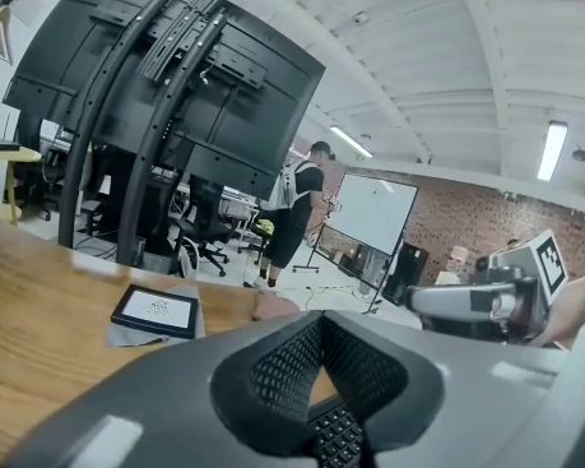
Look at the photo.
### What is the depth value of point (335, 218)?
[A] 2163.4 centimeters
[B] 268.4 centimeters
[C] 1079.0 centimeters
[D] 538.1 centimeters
[B]

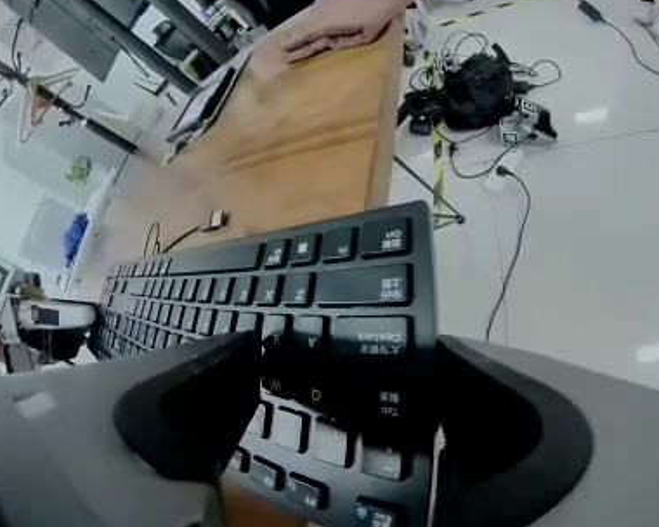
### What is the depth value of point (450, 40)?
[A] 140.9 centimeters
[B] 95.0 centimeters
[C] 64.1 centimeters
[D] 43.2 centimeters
[B]

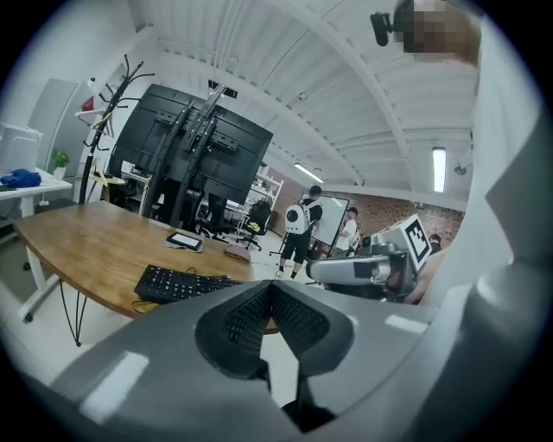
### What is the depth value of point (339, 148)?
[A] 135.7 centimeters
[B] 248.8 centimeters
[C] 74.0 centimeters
[B]

